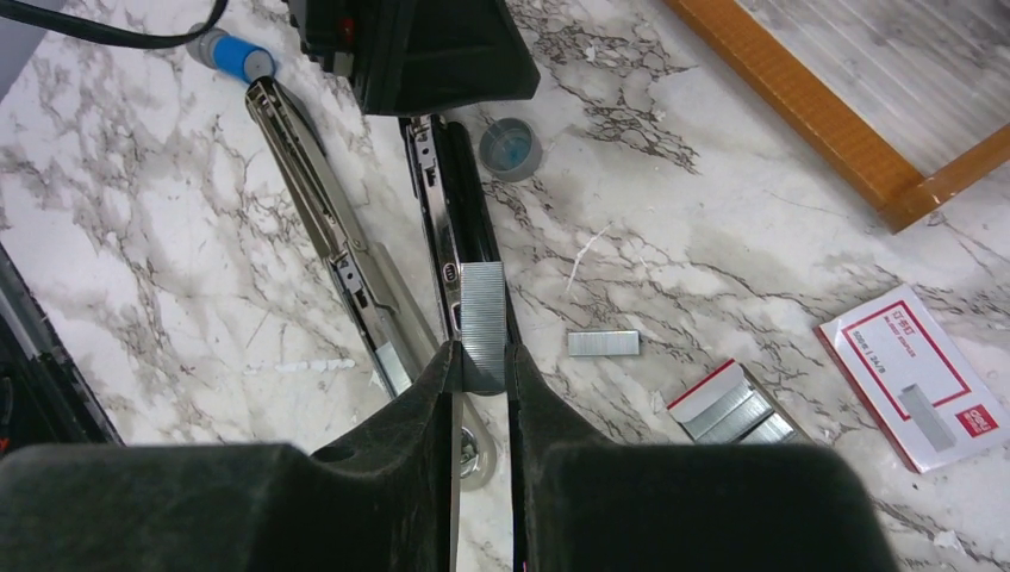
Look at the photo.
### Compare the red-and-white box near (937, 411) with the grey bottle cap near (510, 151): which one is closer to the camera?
red-and-white box

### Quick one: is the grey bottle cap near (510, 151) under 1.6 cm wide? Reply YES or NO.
NO

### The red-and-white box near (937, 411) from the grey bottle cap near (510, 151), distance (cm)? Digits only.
23.1

